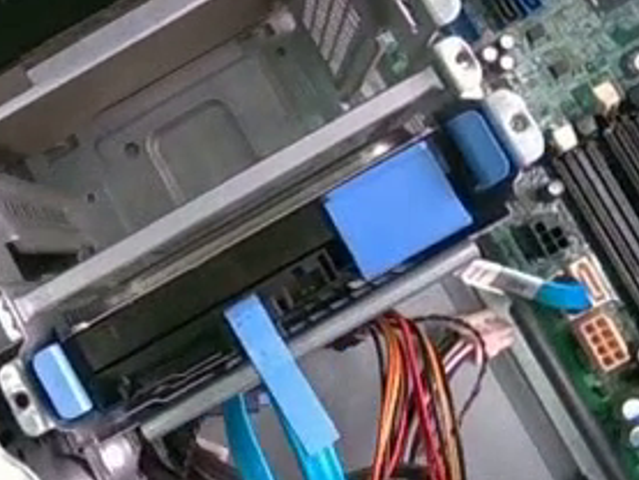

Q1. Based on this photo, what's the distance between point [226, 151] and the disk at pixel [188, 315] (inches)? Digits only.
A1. 6.4

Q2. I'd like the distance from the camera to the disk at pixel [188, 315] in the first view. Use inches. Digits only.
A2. 8.1

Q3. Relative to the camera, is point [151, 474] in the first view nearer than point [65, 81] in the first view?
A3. Nope

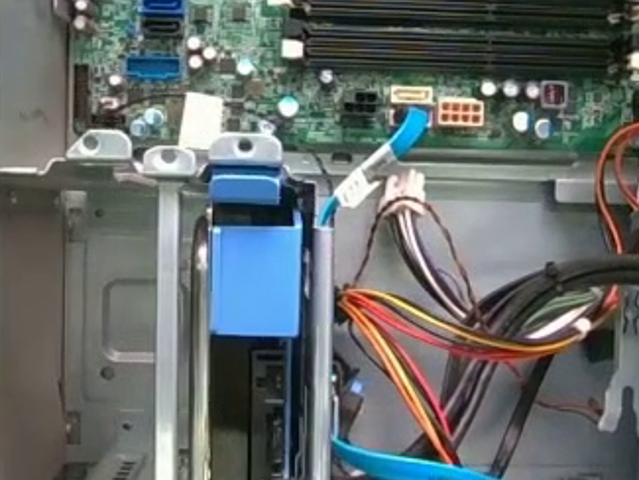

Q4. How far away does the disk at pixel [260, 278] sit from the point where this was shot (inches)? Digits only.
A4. 7.3

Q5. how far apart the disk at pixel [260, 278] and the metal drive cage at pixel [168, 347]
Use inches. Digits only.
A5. 1.1

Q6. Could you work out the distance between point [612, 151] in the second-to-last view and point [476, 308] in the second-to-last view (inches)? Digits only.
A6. 3.0

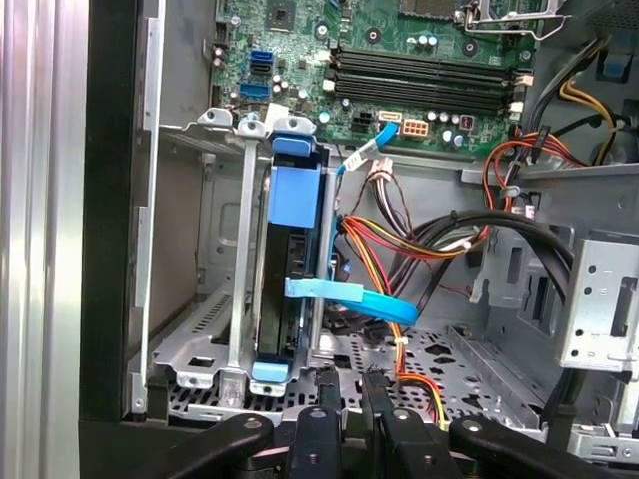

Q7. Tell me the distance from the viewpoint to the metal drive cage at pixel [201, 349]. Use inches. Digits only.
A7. 8.5

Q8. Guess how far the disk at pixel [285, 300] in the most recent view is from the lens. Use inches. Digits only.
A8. 7.5

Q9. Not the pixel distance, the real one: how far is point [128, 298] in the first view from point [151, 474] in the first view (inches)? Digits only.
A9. 4.5

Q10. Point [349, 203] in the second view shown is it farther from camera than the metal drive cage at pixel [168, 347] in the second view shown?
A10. Yep

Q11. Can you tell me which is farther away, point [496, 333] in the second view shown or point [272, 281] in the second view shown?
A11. point [496, 333] in the second view shown

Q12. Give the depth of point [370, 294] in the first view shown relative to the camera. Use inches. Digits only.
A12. 8.5

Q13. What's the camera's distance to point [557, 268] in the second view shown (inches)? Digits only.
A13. 11.3

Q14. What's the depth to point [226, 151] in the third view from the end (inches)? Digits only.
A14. 14.1

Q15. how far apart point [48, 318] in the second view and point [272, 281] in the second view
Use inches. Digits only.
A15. 5.9

